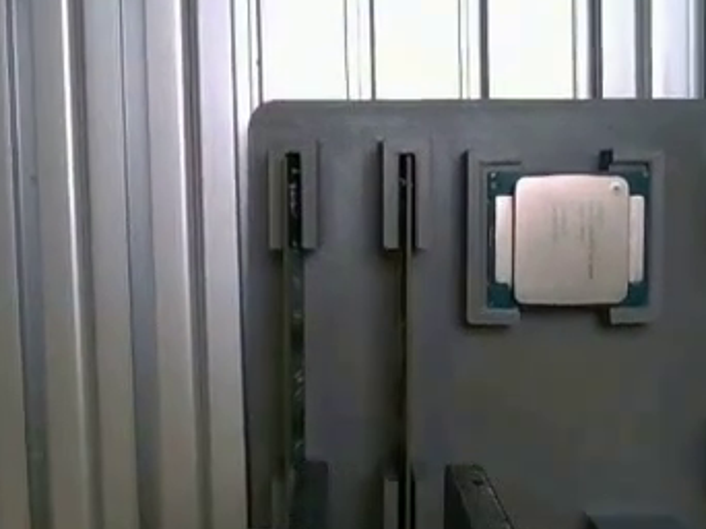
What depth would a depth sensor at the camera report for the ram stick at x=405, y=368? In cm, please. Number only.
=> 27.4
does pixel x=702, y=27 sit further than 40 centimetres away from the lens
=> no
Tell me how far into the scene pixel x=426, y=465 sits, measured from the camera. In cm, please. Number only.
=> 28.3
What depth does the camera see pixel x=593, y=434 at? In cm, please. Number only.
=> 28.5
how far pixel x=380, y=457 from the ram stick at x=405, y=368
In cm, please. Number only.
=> 3.4
